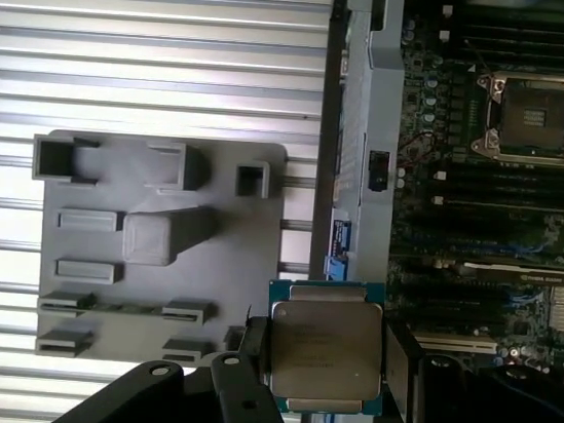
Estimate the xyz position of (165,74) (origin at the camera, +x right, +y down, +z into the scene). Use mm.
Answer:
(-106, -126, 373)

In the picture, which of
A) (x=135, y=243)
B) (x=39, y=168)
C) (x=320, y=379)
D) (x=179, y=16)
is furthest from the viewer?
(x=179, y=16)

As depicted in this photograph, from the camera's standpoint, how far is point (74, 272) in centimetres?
37.0

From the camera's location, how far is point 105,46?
1.227 ft

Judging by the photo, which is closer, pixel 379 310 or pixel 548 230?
pixel 379 310

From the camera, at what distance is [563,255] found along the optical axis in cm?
34.4

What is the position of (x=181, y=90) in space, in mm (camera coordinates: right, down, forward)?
(-92, -110, 372)

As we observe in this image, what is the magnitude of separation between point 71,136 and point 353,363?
335 mm

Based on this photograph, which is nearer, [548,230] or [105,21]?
[548,230]

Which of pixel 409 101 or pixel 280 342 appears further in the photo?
pixel 409 101

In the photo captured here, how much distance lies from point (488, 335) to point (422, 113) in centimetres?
20.1

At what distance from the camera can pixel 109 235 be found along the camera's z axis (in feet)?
1.227

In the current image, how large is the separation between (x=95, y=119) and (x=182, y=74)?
3.59 inches

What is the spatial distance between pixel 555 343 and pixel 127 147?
417mm

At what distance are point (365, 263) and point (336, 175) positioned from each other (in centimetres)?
15.5

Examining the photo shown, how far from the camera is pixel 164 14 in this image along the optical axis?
0.370 meters

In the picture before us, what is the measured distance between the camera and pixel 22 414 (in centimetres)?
39.4

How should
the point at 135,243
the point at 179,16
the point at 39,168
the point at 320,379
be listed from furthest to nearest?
the point at 179,16
the point at 39,168
the point at 135,243
the point at 320,379

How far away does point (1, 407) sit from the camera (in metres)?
0.395

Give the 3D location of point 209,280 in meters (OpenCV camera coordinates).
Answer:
(-0.066, 0.063, 0.373)

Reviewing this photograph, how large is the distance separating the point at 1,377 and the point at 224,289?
0.233 meters

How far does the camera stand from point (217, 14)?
36.8 centimetres

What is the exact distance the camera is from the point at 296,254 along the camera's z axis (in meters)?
0.374
